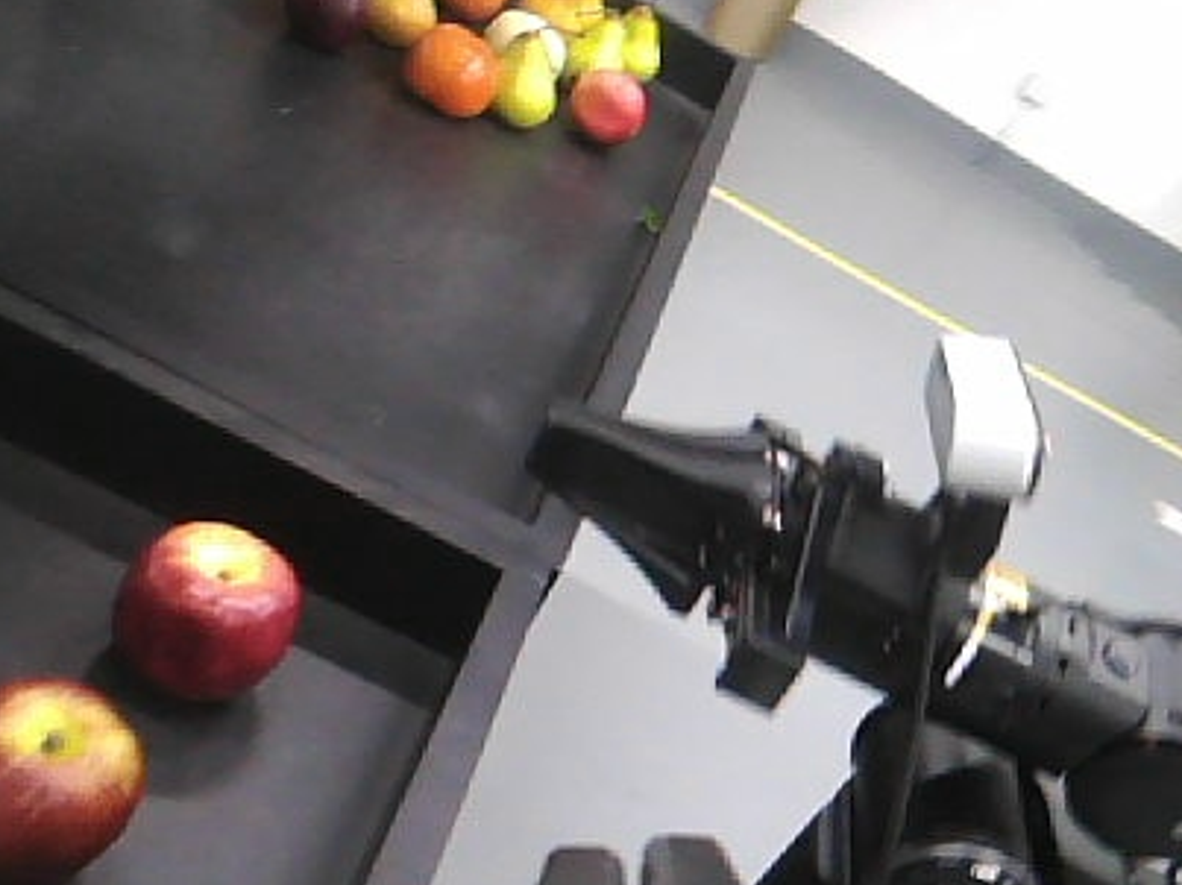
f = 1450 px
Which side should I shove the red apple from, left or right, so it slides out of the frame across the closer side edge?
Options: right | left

right

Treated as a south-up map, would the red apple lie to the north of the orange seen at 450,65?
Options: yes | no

yes

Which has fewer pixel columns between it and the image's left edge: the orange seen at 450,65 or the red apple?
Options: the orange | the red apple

the red apple

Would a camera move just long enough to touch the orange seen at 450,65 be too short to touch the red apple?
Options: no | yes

no

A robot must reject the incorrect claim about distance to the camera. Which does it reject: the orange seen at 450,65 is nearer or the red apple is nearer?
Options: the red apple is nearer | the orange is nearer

the orange is nearer

